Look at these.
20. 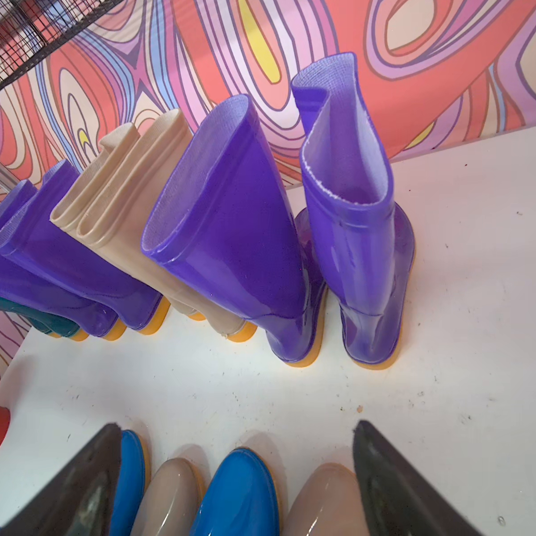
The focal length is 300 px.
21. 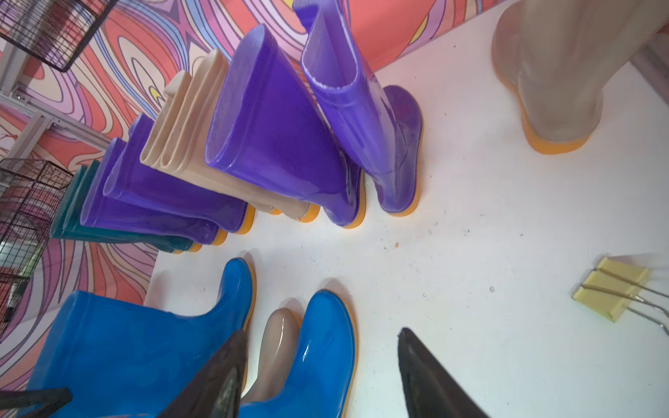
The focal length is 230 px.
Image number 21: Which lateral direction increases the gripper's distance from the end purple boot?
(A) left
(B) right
(B)
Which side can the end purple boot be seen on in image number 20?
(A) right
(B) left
(A)
